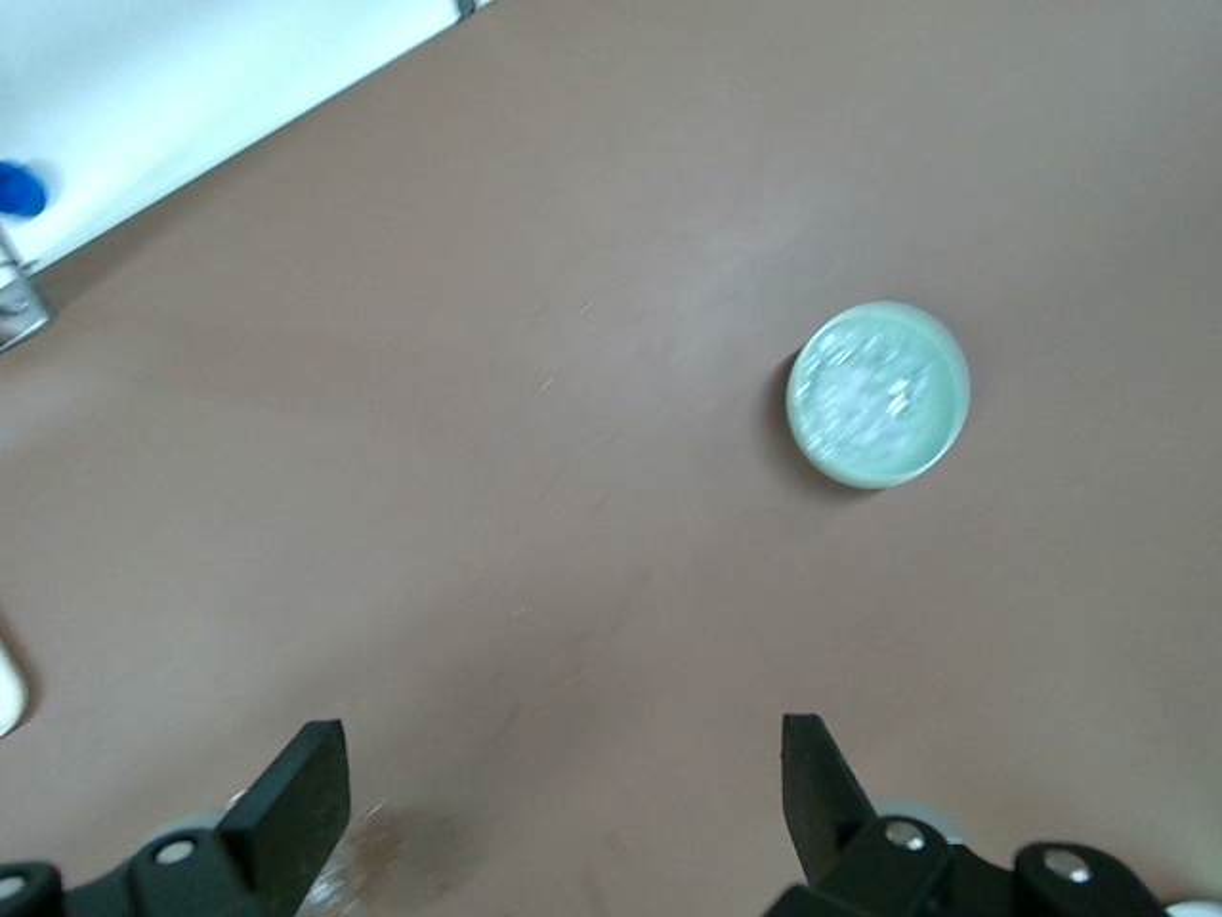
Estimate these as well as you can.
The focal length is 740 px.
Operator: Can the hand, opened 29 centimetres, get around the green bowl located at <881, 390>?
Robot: Yes.
